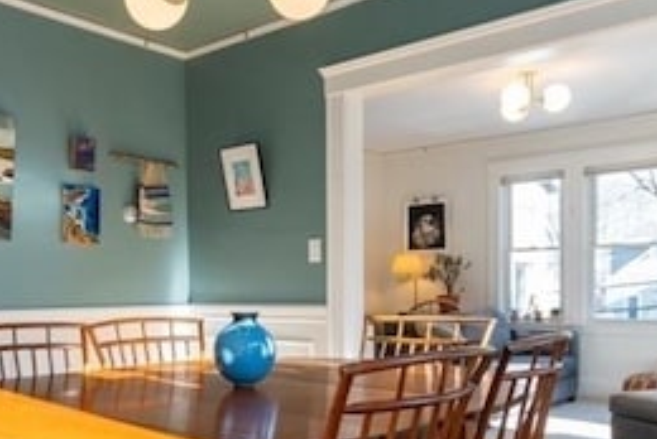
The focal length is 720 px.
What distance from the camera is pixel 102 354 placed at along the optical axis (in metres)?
2.65

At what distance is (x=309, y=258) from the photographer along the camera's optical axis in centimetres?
388

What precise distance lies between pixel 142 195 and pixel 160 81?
28.6 inches

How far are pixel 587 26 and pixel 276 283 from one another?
1.93 metres

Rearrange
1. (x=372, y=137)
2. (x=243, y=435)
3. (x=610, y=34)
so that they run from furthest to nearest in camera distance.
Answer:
(x=372, y=137) → (x=610, y=34) → (x=243, y=435)

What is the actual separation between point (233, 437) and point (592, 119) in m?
5.95

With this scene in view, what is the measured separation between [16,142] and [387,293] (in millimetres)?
5005

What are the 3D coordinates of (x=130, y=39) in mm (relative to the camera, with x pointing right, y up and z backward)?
(-1171, 1036, -4129)

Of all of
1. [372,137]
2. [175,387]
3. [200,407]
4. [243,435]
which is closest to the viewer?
[243,435]

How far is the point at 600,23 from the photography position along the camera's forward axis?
122 inches

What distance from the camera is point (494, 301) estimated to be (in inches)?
281

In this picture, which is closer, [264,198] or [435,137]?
[264,198]

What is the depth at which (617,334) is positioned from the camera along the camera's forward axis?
6492 millimetres

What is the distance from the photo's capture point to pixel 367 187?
780 cm

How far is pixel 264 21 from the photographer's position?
4.01m

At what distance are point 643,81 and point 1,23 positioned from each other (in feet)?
13.9

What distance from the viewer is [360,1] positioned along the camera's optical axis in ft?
12.4

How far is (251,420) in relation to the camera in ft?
4.69

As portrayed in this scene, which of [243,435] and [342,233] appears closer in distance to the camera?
[243,435]

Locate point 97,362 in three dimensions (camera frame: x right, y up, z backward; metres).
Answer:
(-0.84, -0.52, -2.46)

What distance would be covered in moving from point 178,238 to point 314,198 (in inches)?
38.0

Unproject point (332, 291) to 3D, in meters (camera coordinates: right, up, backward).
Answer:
(0.00, -0.38, -3.74)

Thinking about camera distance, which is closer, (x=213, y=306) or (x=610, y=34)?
(x=610, y=34)
